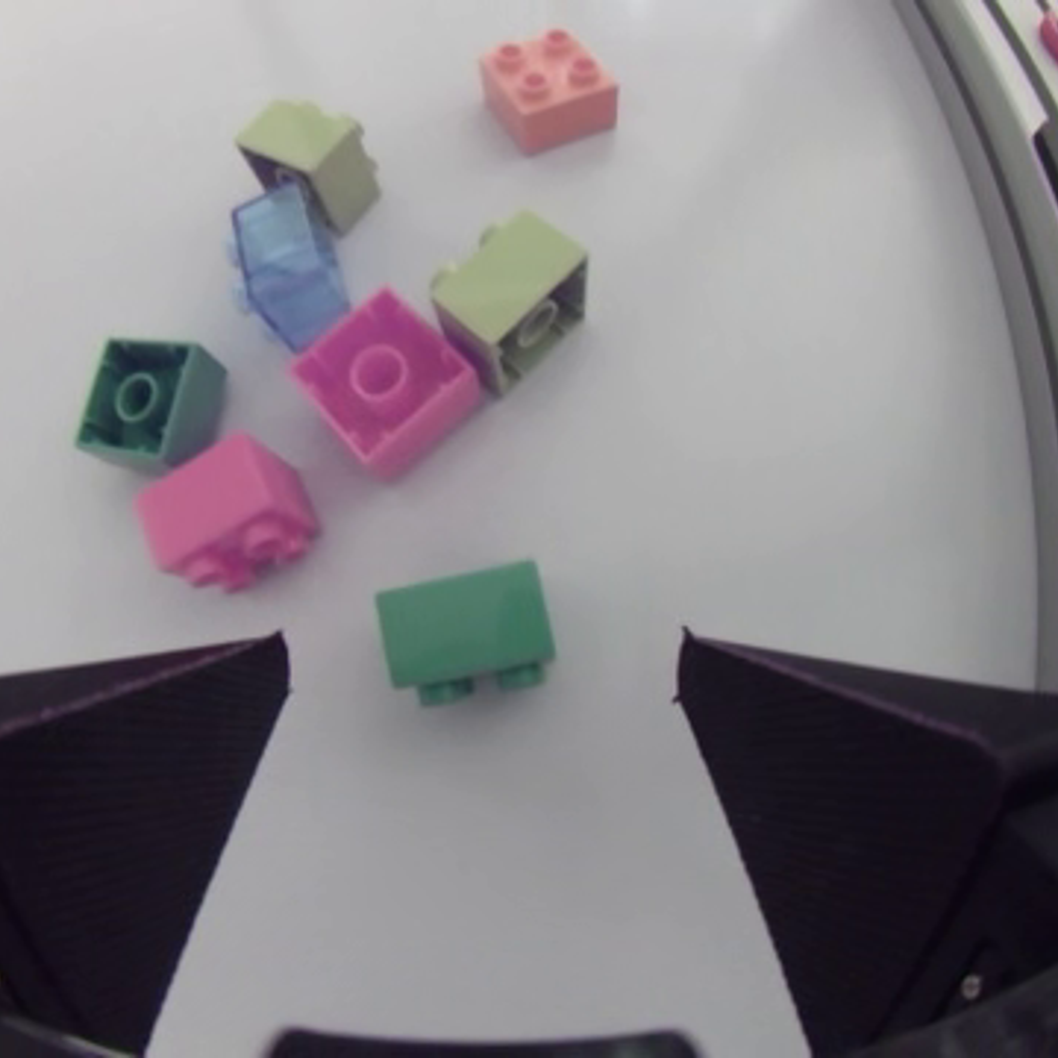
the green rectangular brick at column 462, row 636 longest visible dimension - 3.1 cm.
